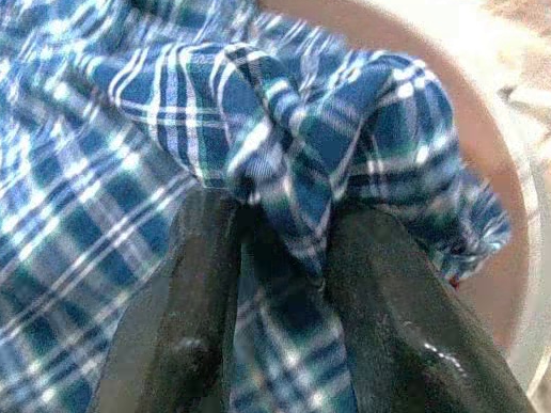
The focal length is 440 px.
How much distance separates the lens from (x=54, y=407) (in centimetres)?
12.7

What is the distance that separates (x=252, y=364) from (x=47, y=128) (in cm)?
10.6

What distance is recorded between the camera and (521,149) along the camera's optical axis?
0.23 m

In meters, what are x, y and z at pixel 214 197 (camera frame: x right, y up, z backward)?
(-0.011, 0.002, -0.078)

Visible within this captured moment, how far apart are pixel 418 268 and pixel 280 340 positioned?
0.147 feet

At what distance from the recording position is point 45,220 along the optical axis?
124 mm

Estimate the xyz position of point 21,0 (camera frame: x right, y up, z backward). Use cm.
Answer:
(-12.8, 10.4, -20.8)

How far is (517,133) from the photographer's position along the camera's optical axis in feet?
0.76

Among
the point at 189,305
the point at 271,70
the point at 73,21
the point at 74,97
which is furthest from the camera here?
the point at 73,21

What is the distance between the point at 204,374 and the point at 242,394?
0.05 metres

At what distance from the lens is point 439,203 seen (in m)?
0.09

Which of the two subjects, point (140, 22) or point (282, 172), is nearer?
point (282, 172)

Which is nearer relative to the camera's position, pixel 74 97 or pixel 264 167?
pixel 264 167

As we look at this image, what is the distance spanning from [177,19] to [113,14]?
0.112ft

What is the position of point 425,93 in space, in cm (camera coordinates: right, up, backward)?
(2.8, 2.1, -8.0)

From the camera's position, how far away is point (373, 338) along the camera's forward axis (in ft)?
0.22

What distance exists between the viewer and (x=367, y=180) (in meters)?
0.09

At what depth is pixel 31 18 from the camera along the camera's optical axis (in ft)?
0.67

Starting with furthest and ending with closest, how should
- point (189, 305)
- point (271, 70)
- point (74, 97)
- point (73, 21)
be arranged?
1. point (73, 21)
2. point (74, 97)
3. point (271, 70)
4. point (189, 305)

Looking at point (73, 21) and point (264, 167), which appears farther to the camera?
point (73, 21)

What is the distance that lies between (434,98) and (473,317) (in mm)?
39

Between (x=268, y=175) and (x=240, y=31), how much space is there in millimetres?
196

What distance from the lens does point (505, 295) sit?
0.21 meters
